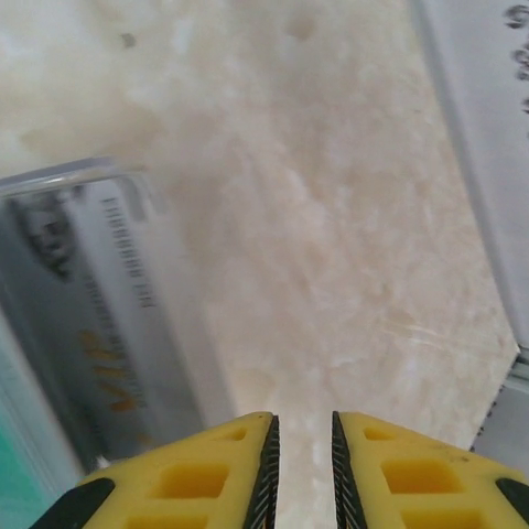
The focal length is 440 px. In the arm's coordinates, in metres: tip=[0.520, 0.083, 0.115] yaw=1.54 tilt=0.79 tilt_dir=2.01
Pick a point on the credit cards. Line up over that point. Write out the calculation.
Credit cards: pixel (96, 332)
Spot straight below the gripper: (244, 398)
Offset right in the image: about -0.030 m
Offset up in the image: about 0.018 m
Image right, in the arm's axes = (cos(yaw), sin(yaw)) = (cos(1.54), sin(1.54)) = (0.031, 1.000)
Image up, in the arm's axes = (-sin(yaw), cos(yaw)) = (-1.000, 0.031)
Move = offset right * image right + offset up * image up = -0.030 * (0.031, 1.000) + 0.018 * (-1.000, 0.031) = (-0.019, -0.029) m
Target = tip + move = (0.520, 0.083) + (-0.019, -0.029) = (0.501, 0.054) m
Length of the move = sqrt((-0.019)^2 + (-0.029)^2) = 0.035 m
Lined up already (within 0.02 m)? 0.035 >= 0.02, so no
